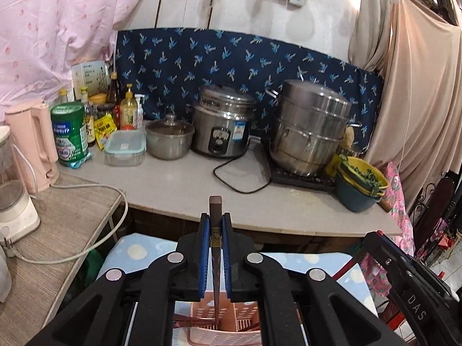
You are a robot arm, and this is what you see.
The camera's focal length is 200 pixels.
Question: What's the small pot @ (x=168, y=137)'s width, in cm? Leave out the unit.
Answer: 17.0

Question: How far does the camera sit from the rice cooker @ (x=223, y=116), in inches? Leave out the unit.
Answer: 27.4

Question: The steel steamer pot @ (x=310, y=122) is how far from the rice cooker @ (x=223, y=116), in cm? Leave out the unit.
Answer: 30.1

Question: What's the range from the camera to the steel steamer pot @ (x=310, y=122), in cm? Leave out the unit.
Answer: 59.4

